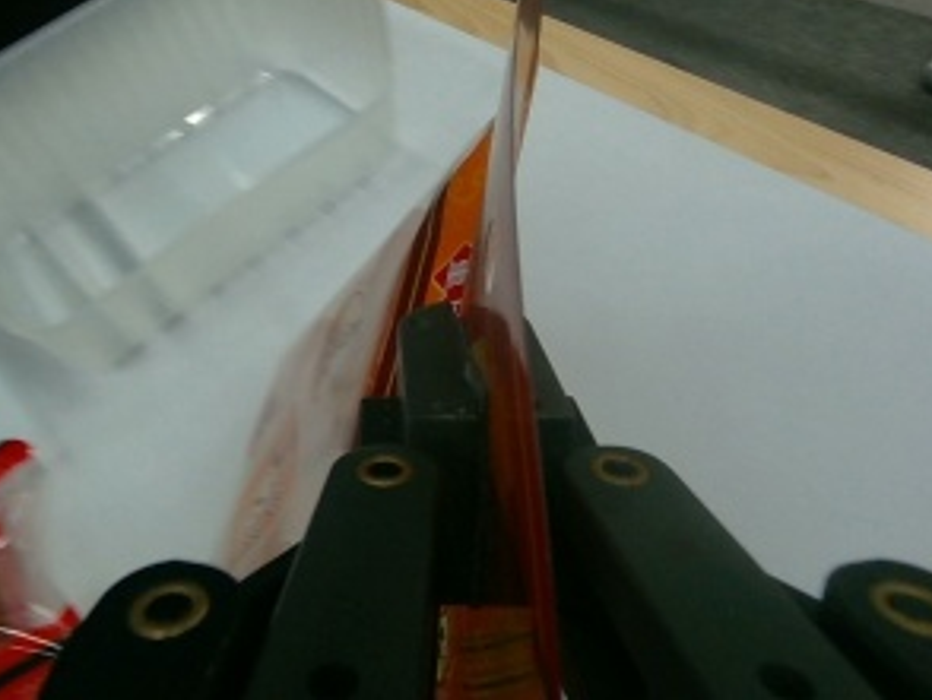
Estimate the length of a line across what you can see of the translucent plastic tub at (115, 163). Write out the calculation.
True size ≈ 16.4 cm
Edges: (83, 9), (237, 272)
Size in the image = √((237 - 83)² + (272 - 9)²) = 305 px
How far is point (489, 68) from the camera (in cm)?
42.0
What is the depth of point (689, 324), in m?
0.307
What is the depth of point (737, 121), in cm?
38.7
